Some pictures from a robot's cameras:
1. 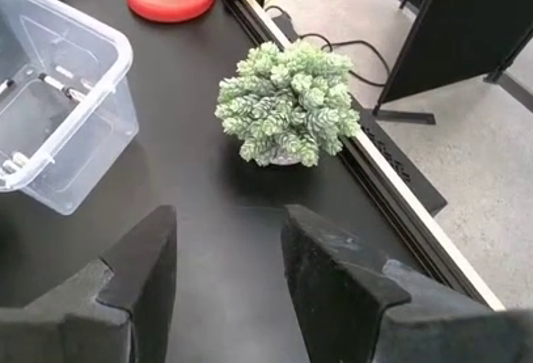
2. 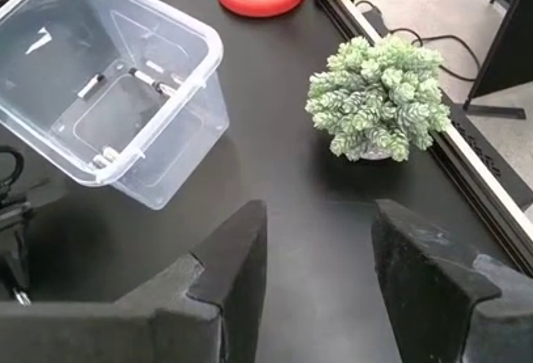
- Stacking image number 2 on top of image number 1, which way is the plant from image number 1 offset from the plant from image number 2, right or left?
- left
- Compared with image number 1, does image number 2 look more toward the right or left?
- left
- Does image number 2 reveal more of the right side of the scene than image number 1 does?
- no
